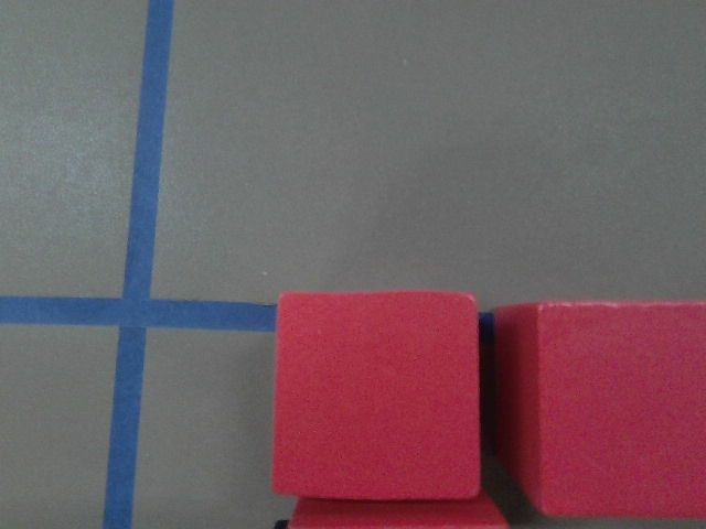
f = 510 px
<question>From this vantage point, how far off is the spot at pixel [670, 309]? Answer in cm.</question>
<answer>12.3 cm</answer>
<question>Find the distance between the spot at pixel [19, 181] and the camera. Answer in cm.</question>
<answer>19.1 cm</answer>
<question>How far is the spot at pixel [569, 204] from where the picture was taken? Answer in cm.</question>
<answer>17.8 cm</answer>
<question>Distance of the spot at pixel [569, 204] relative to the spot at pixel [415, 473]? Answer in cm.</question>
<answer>10.8 cm</answer>
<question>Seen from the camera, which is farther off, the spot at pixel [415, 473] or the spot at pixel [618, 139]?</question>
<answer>the spot at pixel [618, 139]</answer>
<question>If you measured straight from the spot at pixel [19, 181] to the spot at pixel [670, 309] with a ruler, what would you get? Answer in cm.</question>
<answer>21.7 cm</answer>
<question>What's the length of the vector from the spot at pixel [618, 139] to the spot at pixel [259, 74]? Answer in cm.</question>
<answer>13.1 cm</answer>
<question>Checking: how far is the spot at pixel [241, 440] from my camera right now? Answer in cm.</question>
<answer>17.6 cm</answer>
